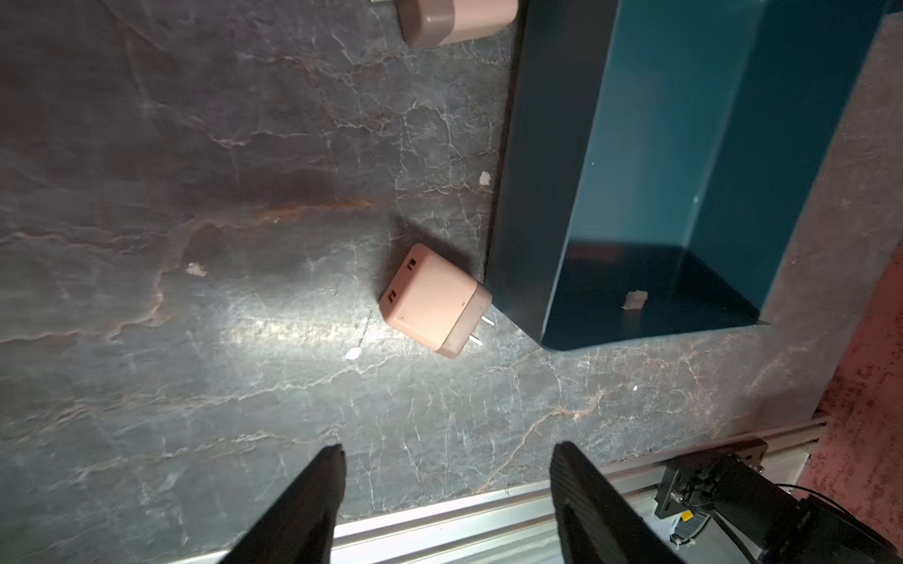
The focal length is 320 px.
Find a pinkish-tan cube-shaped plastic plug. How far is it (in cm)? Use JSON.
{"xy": [434, 302], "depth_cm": 15.5}
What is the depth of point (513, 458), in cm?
24.9
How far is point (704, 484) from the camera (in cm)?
36.0
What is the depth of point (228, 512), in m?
0.172
